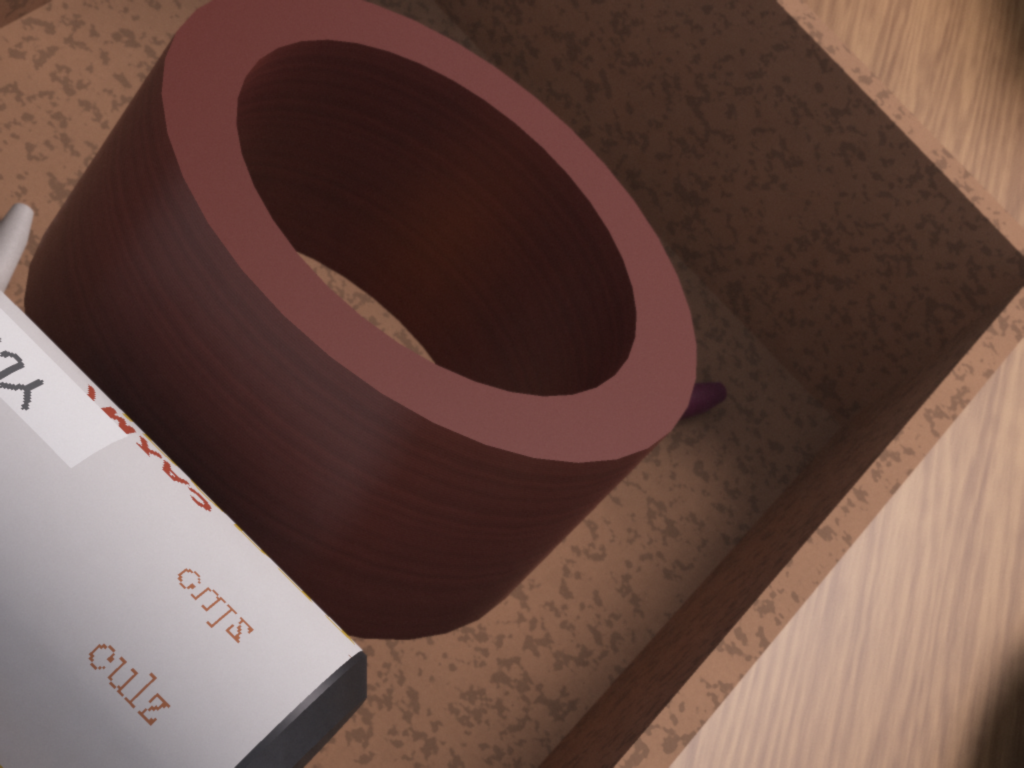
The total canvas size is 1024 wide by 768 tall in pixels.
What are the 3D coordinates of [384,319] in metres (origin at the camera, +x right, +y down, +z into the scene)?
(-0.027, -0.014, 0.442)

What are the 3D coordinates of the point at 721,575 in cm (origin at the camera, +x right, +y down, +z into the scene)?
(4.4, 4.0, 43.0)

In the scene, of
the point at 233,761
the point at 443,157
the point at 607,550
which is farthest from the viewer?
the point at 607,550

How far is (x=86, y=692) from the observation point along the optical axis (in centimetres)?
25.8

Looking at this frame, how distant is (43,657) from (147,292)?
0.215ft

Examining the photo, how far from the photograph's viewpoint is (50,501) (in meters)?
0.265

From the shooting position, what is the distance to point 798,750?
44.2cm

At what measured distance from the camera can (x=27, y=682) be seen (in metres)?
0.259

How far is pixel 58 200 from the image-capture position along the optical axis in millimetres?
418

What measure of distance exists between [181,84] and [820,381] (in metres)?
0.219

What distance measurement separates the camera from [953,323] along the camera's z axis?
45.7 centimetres

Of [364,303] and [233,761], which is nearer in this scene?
[233,761]

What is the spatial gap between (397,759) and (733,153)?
162 mm

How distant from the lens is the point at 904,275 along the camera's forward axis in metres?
0.458

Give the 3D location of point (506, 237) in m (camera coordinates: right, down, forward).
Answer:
(-0.001, -0.026, 0.373)

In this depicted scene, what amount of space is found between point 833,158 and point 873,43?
13.4cm

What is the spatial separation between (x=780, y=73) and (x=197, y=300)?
0.630 feet

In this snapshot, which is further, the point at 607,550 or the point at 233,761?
the point at 607,550

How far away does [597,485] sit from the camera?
1.053ft

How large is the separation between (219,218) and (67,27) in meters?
0.163

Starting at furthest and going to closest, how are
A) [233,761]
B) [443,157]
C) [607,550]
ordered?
[607,550], [443,157], [233,761]

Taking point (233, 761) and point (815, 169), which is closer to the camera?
point (233, 761)

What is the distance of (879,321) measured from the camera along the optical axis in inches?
18.44
